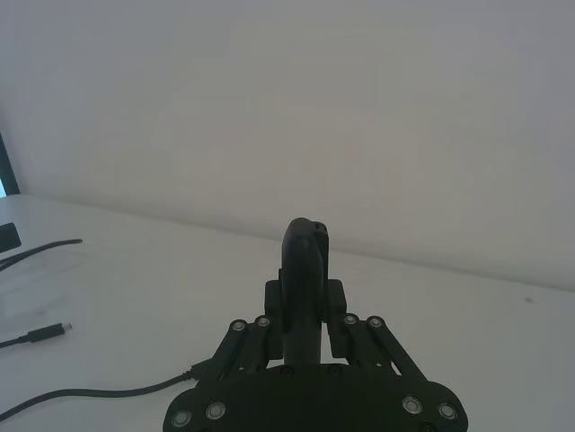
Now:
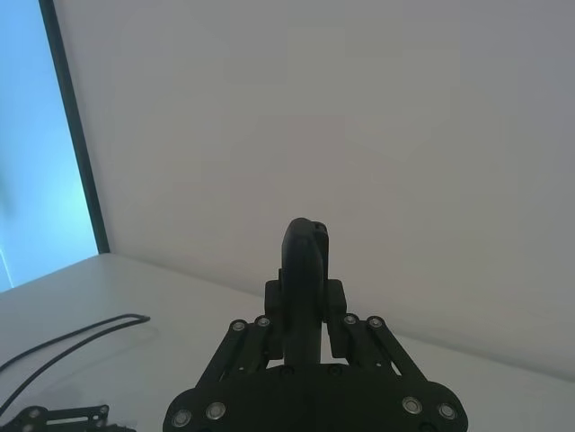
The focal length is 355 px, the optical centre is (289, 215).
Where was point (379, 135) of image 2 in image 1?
[292, 70]
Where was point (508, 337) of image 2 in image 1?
[392, 240]
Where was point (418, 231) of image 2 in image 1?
[325, 157]
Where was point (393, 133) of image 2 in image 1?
[304, 69]
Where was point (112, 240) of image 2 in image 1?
[22, 181]
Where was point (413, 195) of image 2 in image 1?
[321, 125]
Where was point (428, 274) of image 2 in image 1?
[332, 194]
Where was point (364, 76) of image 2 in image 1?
[279, 14]
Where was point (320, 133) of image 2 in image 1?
[240, 67]
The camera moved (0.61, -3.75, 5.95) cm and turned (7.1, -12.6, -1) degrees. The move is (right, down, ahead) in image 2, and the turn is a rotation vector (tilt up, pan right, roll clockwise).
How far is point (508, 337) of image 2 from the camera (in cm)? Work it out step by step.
Match in image 1: (392, 240)
Lens distortion: small
With the camera's turn undone = (392, 240) rotated by (-7.1, 12.6, 1) degrees = (486, 292)
Shift in y = 292 - 337 = -45 px
Pixels from centre = 292 - 215 = 77 px
Depth = (focal length * move down - pixels from centre * move ahead) / shift = (355 * (-3.75) - 77 * 5.95) / (-45) = (-1331.25 - 458.15) / (-45) = -1789.4 / (-45) = 39.8 cm
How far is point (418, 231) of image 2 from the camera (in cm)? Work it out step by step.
Match in image 1: (325, 157)
Lens distortion: small
With the camera's turn undone = (325, 157) rotated by (-7.1, 12.6, 1) degrees = (407, 201)
Shift in y = 201 - 231 = -30 px
Pixels from centre = 201 - 215 = -14 px
Depth = (focal length * move down - pixels from centre * move ahead) / shift = (355 * (-3.75) - (-14) * 5.95) / (-30) = (-1331.25 - (-83.3)) / (-30) = -1247.95 / (-30) = 41.6 cm
